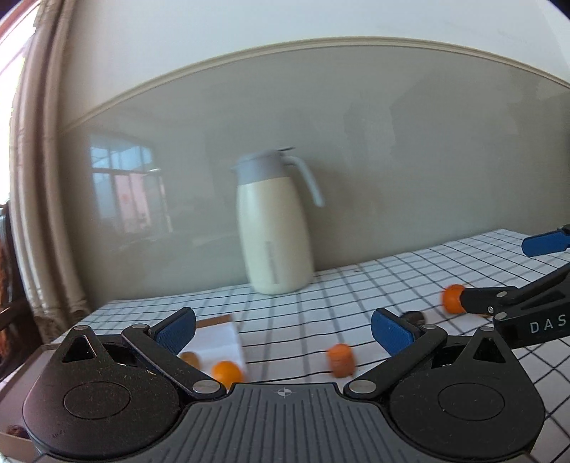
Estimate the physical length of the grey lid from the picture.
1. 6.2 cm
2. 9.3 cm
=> 2. 9.3 cm
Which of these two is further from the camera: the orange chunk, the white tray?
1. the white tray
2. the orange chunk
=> 1. the white tray
